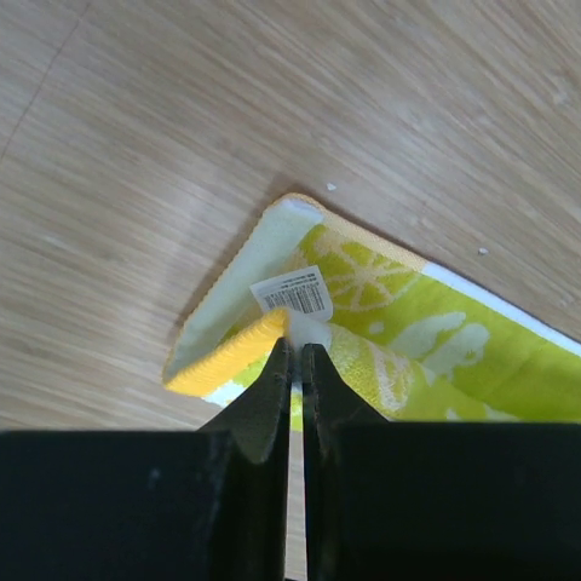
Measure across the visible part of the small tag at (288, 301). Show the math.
Physical size ~ 3.2 cm
Opposite edges: (263, 309), (327, 291)
Apparent size = sqrt((327 - 263)**2 + (309 - 291)**2) = 66 px
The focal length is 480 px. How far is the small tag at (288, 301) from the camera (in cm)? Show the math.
Distance from the camera = focal length * physical size / apparent size = 480 * 3.2 / 66 = 23.3 cm
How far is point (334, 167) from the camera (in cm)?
19.3
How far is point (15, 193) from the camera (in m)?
0.183
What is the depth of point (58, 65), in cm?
16.0
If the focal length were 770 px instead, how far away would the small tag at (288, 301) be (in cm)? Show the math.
Distance from the camera = focal length * physical size / apparent size = 770 * 3.2 / 66 = 37.3 cm
